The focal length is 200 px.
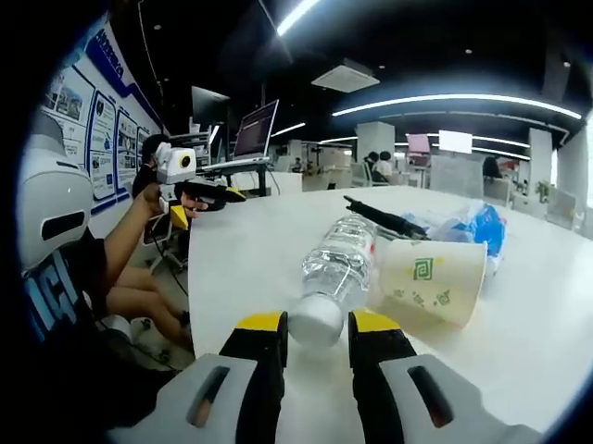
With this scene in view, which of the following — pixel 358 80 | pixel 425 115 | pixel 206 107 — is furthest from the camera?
pixel 425 115

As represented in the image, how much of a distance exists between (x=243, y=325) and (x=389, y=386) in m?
0.07

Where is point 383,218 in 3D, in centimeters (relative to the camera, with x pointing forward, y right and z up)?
(24.2, 8.5, 0.8)

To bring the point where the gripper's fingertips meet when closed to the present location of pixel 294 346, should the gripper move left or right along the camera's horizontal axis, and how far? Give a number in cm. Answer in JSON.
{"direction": "left", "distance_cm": 2.8}

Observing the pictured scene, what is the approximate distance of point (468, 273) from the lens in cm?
10.1

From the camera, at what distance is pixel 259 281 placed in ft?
0.67

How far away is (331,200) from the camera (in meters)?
0.64

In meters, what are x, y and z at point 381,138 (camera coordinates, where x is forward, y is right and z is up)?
(4.548, 1.667, 2.236)

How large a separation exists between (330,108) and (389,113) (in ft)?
5.31

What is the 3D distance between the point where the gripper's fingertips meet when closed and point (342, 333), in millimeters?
30

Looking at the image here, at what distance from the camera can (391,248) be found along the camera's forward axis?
0.16 metres

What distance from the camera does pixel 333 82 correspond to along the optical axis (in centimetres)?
290.8

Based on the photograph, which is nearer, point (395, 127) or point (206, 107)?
point (206, 107)

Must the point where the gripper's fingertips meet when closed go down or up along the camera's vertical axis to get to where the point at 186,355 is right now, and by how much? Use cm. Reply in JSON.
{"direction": "down", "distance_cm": 57.7}

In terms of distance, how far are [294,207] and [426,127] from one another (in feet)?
17.50

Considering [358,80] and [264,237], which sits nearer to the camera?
[264,237]

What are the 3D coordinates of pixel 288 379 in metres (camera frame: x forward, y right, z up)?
(0.094, -0.018, -0.098)

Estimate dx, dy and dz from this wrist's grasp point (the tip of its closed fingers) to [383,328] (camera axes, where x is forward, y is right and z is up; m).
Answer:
(-0.043, 0.022, 0.003)

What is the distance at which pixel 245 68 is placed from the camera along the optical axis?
2.108 ft

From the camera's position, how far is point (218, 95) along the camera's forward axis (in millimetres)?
1279

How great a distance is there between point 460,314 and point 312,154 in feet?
17.89

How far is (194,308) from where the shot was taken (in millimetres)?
149

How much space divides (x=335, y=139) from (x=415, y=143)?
2503 mm

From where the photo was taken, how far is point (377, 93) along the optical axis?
355.7 centimetres

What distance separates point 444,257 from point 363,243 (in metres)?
0.07

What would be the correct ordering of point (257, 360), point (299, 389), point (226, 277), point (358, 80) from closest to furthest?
1. point (257, 360)
2. point (299, 389)
3. point (226, 277)
4. point (358, 80)

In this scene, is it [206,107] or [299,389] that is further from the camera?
[206,107]
